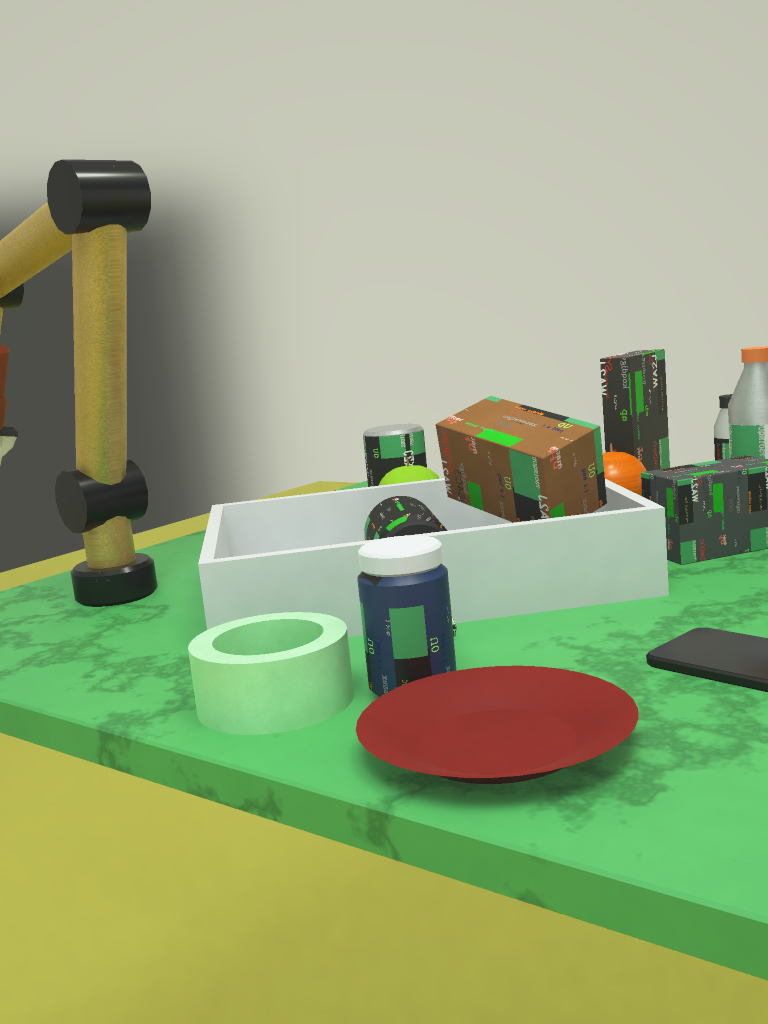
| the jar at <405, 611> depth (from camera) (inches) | 27.1 |
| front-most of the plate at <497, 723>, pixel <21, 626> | plate at <497, 723> |
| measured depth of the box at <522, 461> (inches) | 35.1 |
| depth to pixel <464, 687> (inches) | 27.1 |
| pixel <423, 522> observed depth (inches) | 36.5 |
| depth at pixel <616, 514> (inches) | 34.1 |
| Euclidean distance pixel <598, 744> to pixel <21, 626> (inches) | 23.9 |
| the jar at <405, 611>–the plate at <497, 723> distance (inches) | 3.7 |
